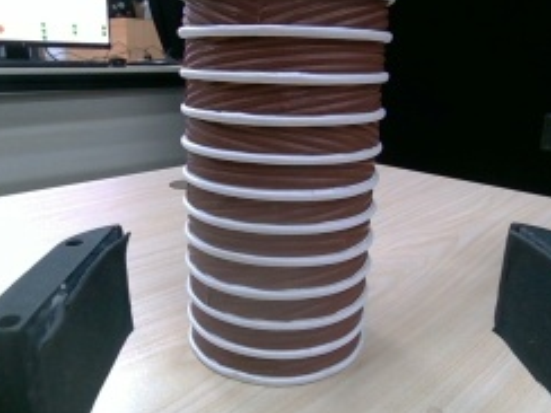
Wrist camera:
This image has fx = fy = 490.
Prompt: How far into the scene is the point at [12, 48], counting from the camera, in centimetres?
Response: 162.2 centimetres

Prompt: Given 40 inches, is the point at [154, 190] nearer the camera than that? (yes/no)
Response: yes

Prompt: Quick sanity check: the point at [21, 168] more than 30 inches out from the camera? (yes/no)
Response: yes

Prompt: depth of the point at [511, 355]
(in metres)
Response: 0.235 metres

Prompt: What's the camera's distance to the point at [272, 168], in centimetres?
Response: 18.5 centimetres

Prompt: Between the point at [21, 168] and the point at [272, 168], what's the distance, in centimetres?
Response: 141.5 centimetres

